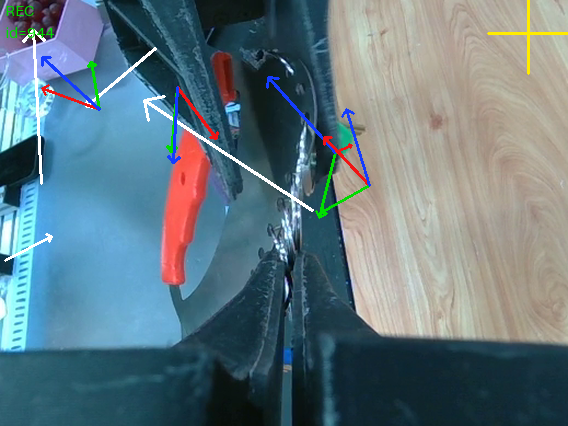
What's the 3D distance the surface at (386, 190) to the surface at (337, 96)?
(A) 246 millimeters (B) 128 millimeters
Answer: B
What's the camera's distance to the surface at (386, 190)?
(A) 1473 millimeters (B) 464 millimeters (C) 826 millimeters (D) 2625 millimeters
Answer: B
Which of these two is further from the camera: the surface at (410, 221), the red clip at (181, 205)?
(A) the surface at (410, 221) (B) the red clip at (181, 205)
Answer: A
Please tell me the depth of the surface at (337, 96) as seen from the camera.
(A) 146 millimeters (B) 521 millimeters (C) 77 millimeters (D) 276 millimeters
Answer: B
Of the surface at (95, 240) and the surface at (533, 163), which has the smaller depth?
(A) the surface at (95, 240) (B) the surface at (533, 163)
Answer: B
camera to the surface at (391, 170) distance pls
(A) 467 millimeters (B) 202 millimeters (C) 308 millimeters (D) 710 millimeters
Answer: A
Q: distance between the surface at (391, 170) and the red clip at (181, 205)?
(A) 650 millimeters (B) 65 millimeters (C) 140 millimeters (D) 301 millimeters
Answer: D
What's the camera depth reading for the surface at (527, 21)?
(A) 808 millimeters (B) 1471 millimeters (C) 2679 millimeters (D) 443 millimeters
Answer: D
